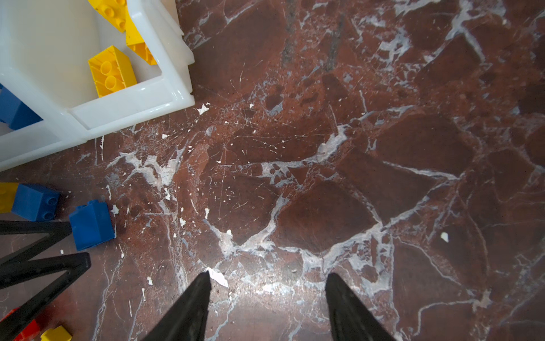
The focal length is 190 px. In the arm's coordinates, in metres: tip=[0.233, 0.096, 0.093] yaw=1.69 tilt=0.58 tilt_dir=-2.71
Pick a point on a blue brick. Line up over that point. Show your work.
Blue brick: pixel (89, 219)
Going straight down, the gripper lands at: (282, 236)
Offset right in the picture ≈ -0.197 m
Offset up in the picture ≈ 0.013 m
Picture right, in the arm's axes = (cos(yaw), sin(yaw)) = (cos(1.69), sin(1.69)) = (-0.119, 0.993)
Picture up, in the arm's axes = (-sin(yaw), cos(yaw)) = (-0.993, -0.119)
Move = offset right * picture right + offset up * picture up = -0.197 * (-0.119, 0.993) + 0.013 * (-0.993, -0.119) = (0.011, -0.197) m
Target = tip + move = (0.233, 0.096) + (0.011, -0.197) = (0.244, -0.101) m
Distance to move = sqrt(0.011^2 + (-0.197)^2) = 0.197 m
Lined up before moving (within 0.02 m)? 0.197 >= 0.02, so no
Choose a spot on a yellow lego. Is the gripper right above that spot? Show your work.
Yellow lego: pixel (110, 66)
Going straight down, the gripper lands at: (282, 236)
Offset right in the picture ≈ -0.171 m
Offset up in the picture ≈ 0.159 m
Picture right, in the arm's axes = (cos(yaw), sin(yaw)) = (cos(1.69), sin(1.69)) = (-0.119, 0.993)
Picture up, in the arm's axes = (-sin(yaw), cos(yaw)) = (-0.993, -0.119)
Move = offset right * picture right + offset up * picture up = -0.171 * (-0.119, 0.993) + 0.159 * (-0.993, -0.119) = (-0.138, -0.189) m
Target = tip + move = (0.233, 0.096) + (-0.138, -0.189) = (0.095, -0.093) m
Distance to move = sqrt((-0.138)^2 + (-0.189)^2) = 0.234 m
Lined up (within 0.02 m)? 0.234 >= 0.02, so no
